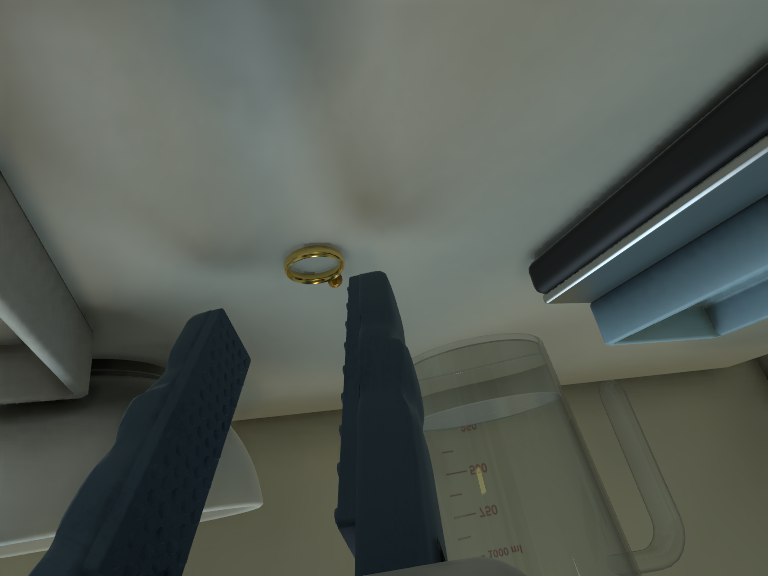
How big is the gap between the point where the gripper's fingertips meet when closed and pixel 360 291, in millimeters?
17

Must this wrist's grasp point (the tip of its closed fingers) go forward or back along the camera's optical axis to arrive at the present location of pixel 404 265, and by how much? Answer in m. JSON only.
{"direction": "forward", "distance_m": 0.029}

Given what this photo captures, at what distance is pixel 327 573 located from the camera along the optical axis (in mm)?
337

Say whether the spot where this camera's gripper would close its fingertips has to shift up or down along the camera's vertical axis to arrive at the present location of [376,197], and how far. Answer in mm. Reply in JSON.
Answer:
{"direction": "up", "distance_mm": 31}

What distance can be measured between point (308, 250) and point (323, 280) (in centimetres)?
1.9

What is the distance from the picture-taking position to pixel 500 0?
0.263 ft

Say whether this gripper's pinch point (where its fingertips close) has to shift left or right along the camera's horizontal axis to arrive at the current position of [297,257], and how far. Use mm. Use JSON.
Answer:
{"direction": "left", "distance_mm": 19}

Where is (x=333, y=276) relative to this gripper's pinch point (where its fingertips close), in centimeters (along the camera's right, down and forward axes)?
(-0.9, -1.0, 1.9)

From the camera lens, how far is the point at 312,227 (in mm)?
133

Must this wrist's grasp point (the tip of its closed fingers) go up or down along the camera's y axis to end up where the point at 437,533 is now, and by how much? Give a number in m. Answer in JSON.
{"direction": "down", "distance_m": 0.032}

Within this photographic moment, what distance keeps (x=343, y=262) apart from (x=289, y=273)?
0.73 inches

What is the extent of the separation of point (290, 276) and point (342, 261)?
19mm

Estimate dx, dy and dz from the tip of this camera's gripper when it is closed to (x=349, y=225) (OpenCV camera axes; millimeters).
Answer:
(-2, -25, -1)

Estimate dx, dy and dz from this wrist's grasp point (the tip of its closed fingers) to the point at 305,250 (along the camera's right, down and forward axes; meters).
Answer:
(-0.016, -0.017, 0.004)

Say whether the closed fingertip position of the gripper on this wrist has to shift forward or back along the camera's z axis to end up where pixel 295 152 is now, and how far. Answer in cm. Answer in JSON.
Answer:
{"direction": "back", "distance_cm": 3.2}

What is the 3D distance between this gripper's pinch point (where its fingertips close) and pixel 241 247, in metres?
0.040

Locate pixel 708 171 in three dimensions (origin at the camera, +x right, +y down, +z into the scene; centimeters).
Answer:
(8.3, -3.0, 11.4)

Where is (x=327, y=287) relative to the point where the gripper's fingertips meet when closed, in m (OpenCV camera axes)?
(-0.013, -0.006, 0.034)

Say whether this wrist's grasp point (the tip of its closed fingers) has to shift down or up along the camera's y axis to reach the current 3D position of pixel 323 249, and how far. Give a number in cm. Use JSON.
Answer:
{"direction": "up", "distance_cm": 1.8}

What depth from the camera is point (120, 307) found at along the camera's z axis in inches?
6.17
